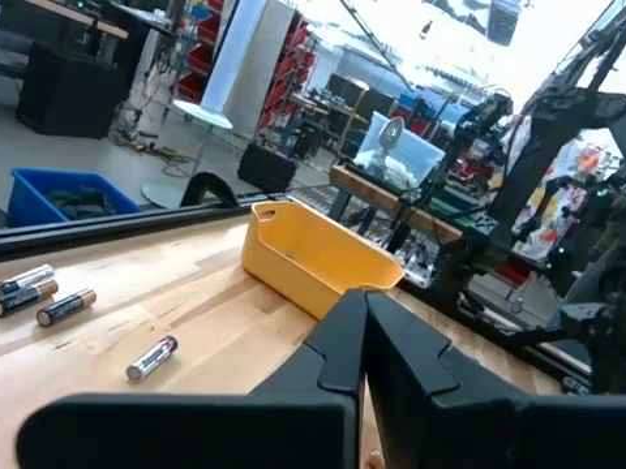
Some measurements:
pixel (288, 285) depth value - 20 inches
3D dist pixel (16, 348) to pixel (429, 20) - 202 inches
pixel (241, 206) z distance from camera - 28 inches
